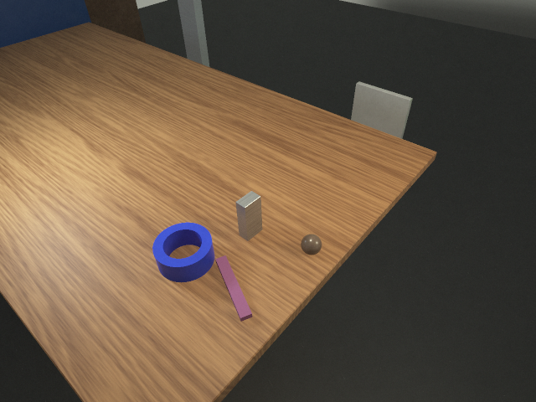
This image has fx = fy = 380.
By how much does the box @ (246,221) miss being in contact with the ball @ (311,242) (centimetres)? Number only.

9.7

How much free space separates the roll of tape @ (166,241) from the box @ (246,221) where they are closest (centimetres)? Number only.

6.4

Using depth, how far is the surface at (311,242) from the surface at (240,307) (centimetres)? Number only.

18.8

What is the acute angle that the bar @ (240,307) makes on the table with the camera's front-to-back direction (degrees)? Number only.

22

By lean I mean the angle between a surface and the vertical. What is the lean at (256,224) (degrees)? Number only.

0

